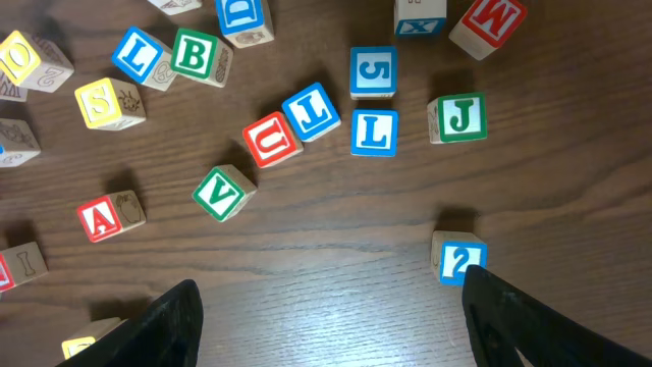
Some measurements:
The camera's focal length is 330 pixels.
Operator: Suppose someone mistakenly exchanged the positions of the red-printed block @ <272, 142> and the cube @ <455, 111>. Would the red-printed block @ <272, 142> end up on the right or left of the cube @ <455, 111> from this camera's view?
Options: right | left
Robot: right
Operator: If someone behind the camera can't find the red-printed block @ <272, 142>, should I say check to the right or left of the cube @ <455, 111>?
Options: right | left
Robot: left
